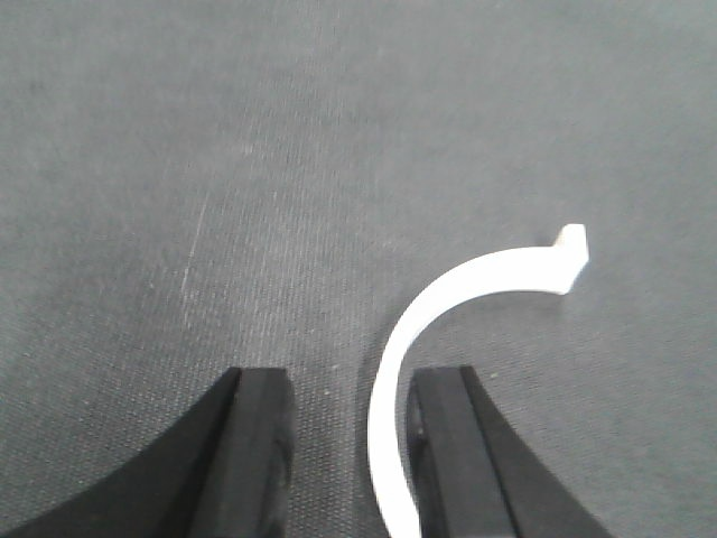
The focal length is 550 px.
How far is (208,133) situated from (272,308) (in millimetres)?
115

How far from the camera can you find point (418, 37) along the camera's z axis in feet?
1.248

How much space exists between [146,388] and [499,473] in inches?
7.09

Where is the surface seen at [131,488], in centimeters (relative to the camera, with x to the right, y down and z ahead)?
(-2.7, 3.1, 7.1)

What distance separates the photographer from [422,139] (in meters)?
0.323

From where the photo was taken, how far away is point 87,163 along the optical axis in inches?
11.24

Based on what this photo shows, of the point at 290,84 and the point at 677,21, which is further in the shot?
the point at 677,21

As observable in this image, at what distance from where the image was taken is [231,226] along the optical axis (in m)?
0.273

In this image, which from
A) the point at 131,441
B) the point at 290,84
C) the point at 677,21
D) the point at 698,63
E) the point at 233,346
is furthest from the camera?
the point at 677,21

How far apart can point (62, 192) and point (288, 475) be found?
0.231 m

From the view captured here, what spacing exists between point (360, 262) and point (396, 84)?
138 millimetres

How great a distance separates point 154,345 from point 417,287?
120mm

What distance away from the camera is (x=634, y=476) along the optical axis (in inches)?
8.84

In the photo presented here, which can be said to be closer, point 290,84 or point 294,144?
point 294,144

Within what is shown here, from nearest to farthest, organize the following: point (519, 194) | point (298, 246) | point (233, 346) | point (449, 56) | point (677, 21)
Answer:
point (233, 346) < point (298, 246) < point (519, 194) < point (449, 56) < point (677, 21)

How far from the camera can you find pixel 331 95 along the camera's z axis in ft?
1.104

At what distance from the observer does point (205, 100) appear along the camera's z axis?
32.2 centimetres

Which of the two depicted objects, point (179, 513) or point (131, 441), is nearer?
point (179, 513)

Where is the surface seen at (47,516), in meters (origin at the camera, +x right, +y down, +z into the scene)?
(-0.035, 0.032, 0.066)

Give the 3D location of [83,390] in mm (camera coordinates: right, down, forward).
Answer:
(-102, 57, 219)

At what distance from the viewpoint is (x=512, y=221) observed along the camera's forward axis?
0.967ft

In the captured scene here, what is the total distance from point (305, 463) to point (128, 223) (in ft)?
0.458

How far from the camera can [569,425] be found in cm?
23.4
